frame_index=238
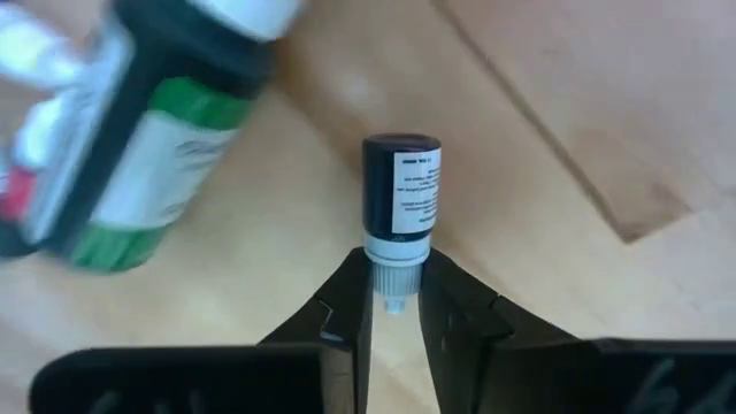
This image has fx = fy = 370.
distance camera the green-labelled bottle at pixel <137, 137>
8 cm.
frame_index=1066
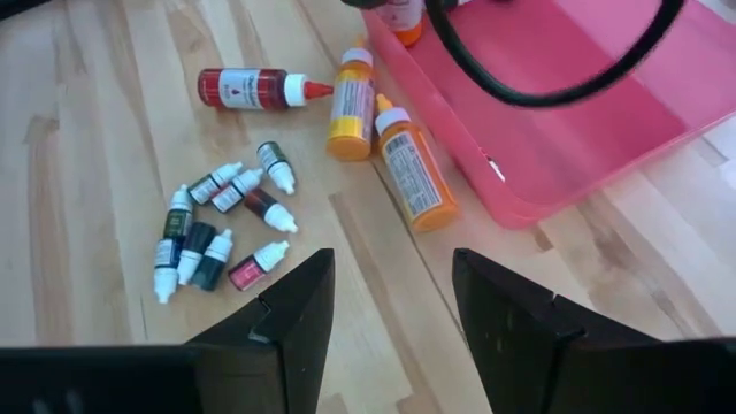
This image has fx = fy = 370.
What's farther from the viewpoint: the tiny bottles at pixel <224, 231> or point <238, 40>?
Point <238, 40>.
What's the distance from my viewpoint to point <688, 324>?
23 cm.
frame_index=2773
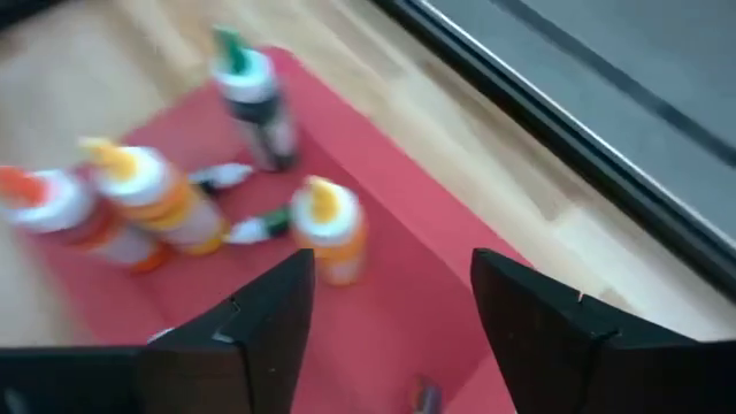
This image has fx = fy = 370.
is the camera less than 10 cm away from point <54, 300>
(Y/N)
N.
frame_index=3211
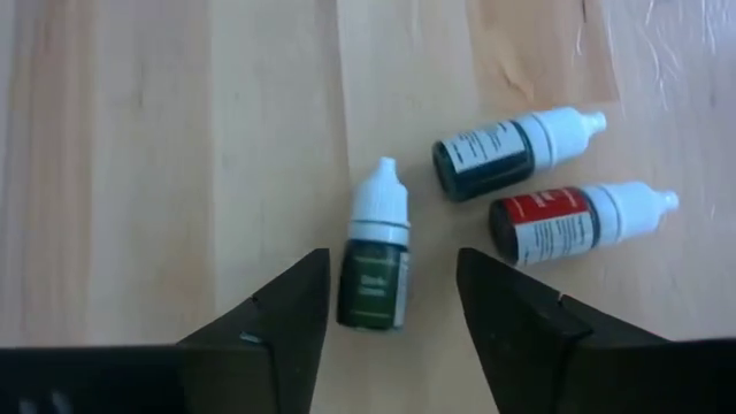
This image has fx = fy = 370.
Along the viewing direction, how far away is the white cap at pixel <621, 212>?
10 cm.
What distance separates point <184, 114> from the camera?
13 cm.
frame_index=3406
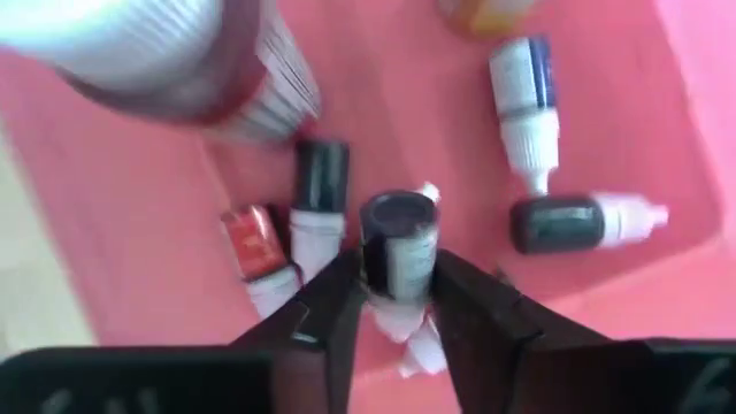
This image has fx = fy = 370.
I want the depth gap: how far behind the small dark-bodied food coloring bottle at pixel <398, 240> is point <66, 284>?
5 cm.
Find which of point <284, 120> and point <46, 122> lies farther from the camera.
Point <46, 122>.
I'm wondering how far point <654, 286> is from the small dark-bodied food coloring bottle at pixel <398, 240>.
11 cm.
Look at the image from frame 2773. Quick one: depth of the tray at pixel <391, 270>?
26 cm.
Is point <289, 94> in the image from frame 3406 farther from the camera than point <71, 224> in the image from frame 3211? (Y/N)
N.
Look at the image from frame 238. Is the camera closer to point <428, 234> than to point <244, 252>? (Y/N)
Y.
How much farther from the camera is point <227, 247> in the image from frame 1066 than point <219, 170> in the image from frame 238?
17 cm.
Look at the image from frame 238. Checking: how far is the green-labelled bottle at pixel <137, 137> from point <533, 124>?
9 cm.
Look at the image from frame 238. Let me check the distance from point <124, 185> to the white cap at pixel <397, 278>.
7 cm.
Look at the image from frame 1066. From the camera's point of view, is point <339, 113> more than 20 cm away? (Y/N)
Y.
